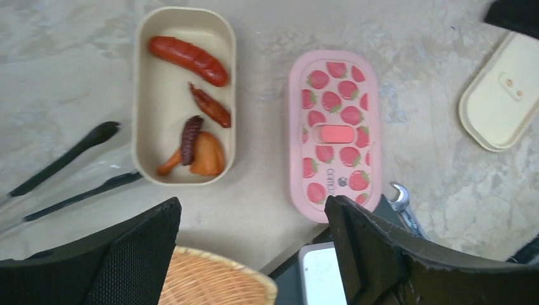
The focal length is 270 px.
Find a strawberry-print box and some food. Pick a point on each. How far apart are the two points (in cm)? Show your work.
Strawberry-print box: pixel (335, 165), depth ≈ 29.1 cm
Food: pixel (177, 51), depth ≈ 29.6 cm
Difference in the image plane ≈ 21.2 cm
Depth difference = 29.6 - 29.1 = 0.5 cm
Total distance = √(difference in the image plane² + depth difference²) = √(21.2² + 0.5²) = 21.2 cm
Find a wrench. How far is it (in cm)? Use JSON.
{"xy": [401, 203], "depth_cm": 34.6}
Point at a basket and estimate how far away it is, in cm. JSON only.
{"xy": [208, 279], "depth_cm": 29.0}
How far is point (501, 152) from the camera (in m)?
0.377
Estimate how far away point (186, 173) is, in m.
0.318
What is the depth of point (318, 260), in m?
0.285
